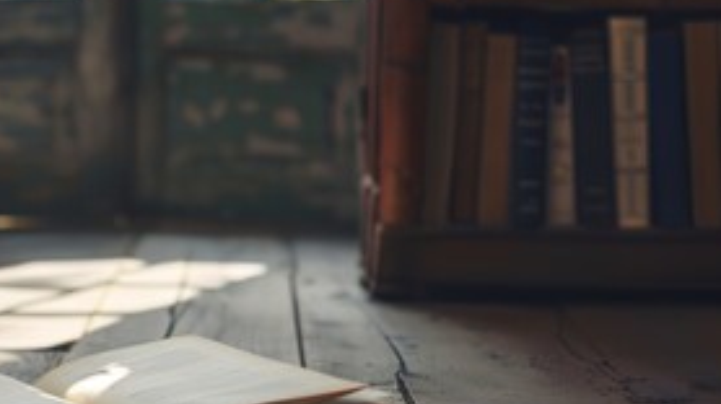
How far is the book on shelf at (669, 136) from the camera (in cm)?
338.3
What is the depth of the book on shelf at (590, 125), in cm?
338.1
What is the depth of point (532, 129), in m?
3.38
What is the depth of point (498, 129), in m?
3.38
